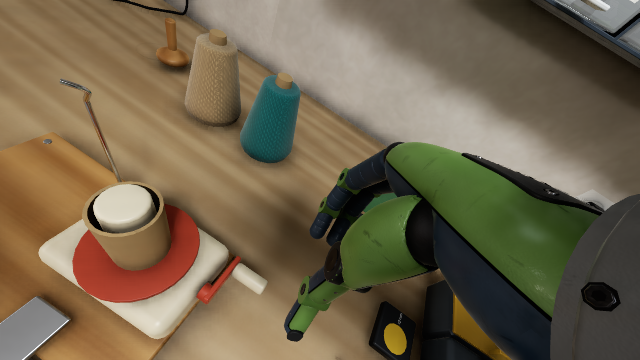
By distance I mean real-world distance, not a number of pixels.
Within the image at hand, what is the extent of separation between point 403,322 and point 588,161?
0.50m

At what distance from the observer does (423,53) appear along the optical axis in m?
0.48

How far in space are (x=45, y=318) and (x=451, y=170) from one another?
0.34 metres

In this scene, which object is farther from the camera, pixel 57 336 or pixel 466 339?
pixel 466 339

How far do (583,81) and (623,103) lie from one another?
7.5 cm

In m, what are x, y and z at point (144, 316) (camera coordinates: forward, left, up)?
(0.207, 0.154, -0.120)

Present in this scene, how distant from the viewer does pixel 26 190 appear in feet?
0.88

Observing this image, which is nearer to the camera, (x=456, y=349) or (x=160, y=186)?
(x=456, y=349)

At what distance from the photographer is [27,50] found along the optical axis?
0.39 meters

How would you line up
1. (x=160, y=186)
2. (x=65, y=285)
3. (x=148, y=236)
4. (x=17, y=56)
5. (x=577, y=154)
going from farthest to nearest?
1. (x=577, y=154)
2. (x=17, y=56)
3. (x=160, y=186)
4. (x=65, y=285)
5. (x=148, y=236)

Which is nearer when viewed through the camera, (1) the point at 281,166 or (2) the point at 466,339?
(2) the point at 466,339

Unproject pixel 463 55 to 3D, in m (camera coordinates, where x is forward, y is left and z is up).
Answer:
(0.454, -0.276, 0.240)

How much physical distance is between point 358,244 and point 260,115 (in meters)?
0.33

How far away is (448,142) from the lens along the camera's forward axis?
56.3 cm

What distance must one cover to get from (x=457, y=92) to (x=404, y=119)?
0.395ft

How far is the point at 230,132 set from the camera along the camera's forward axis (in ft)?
1.49

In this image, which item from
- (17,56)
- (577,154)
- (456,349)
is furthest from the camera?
(577,154)

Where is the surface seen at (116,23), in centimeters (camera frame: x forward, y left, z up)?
(51.9, 44.9, 34.5)

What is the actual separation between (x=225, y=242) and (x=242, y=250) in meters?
0.03

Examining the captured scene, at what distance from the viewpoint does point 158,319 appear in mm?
209

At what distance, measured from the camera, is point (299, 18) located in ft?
1.76

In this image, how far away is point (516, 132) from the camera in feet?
1.62

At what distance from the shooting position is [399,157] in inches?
4.16
